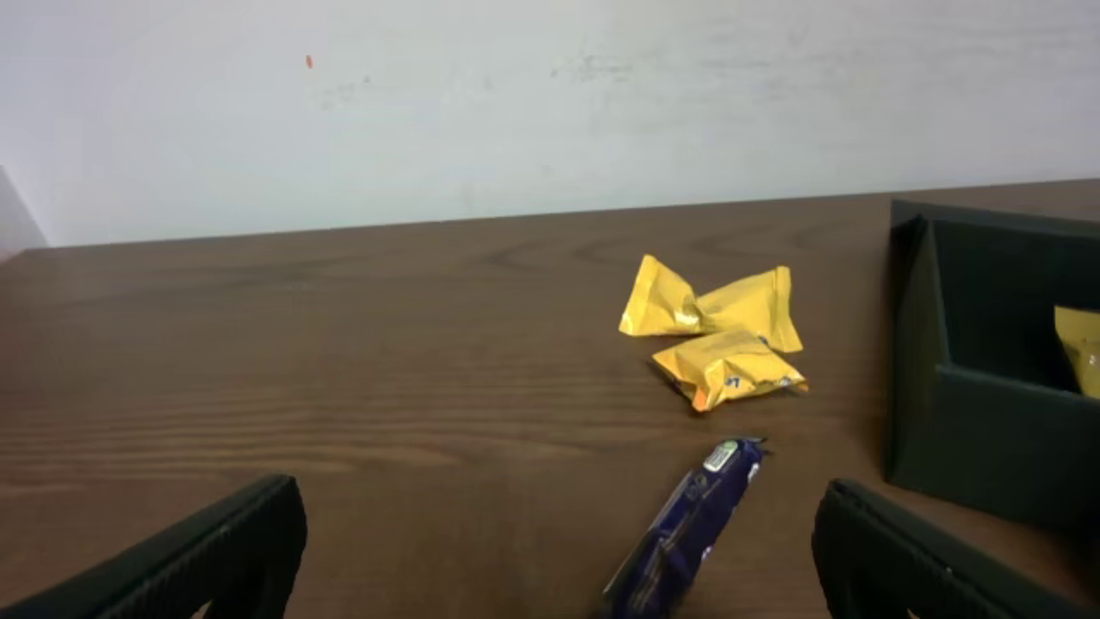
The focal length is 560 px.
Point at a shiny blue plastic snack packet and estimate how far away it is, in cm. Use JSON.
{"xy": [655, 576], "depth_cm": 21.6}
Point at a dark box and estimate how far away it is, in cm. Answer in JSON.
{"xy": [994, 420], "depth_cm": 23.8}
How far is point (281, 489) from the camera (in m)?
0.09
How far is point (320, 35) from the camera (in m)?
0.51
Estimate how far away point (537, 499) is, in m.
0.29
